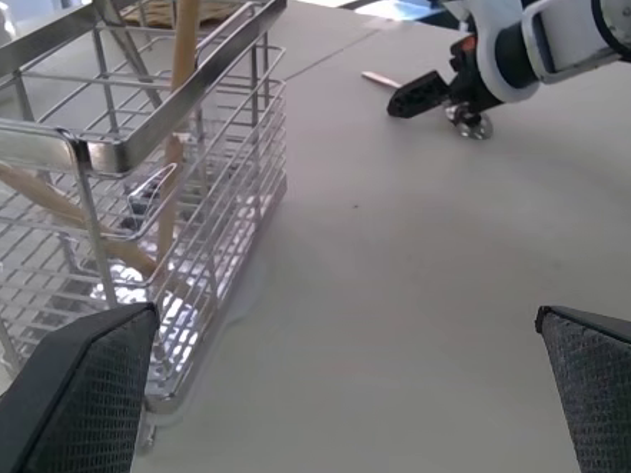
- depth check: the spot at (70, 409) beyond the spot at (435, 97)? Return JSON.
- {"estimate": false}
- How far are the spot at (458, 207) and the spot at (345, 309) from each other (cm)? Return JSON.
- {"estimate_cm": 13.4}
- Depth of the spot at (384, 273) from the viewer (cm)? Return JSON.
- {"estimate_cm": 33.9}
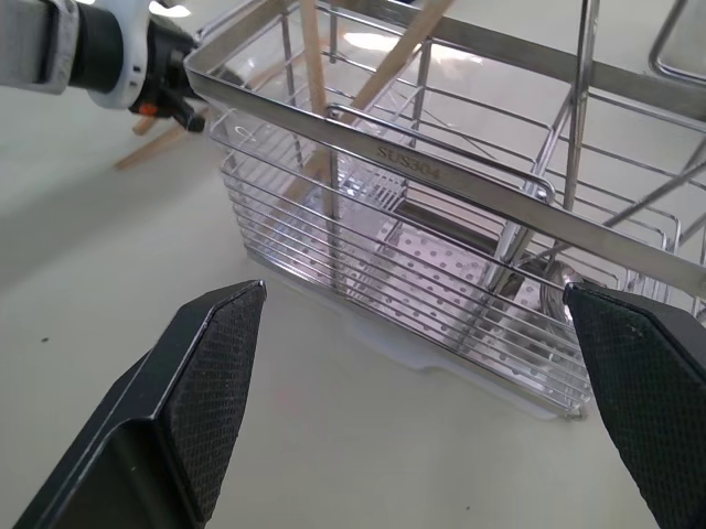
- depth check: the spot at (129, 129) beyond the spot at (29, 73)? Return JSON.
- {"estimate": true}
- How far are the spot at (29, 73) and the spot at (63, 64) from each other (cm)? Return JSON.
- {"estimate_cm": 1.8}
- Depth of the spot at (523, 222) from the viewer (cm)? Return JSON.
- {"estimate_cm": 13.9}
